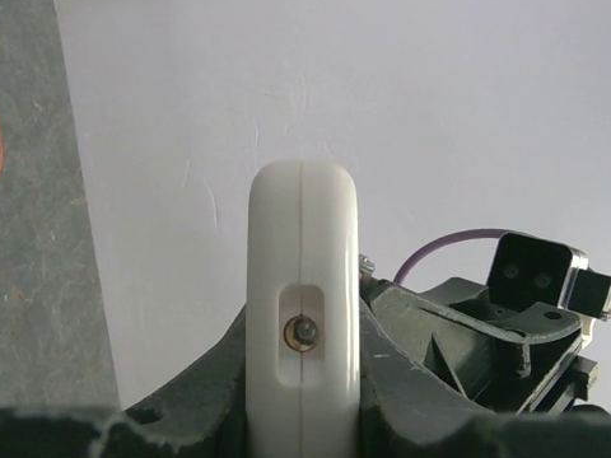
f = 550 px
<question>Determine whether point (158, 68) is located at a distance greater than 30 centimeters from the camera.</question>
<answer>Yes</answer>
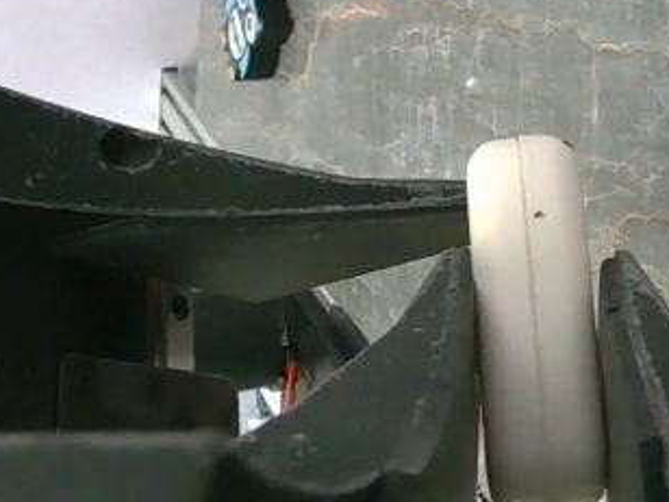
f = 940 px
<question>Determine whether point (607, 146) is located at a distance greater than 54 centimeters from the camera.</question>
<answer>No</answer>
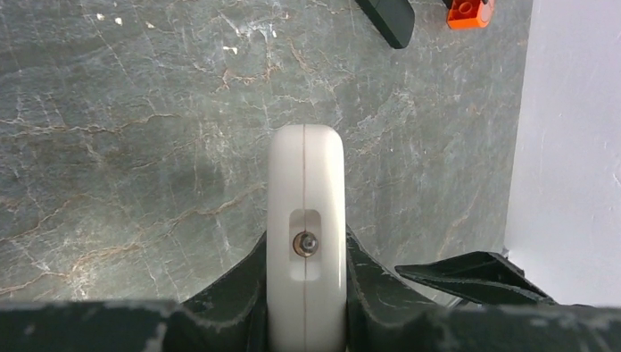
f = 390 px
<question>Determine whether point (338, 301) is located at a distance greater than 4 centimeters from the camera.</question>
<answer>Yes</answer>
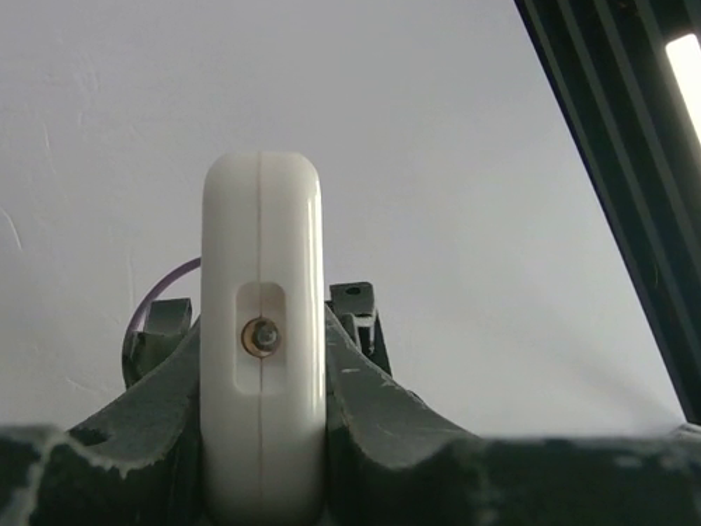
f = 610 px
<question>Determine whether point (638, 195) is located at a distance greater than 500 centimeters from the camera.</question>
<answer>No</answer>
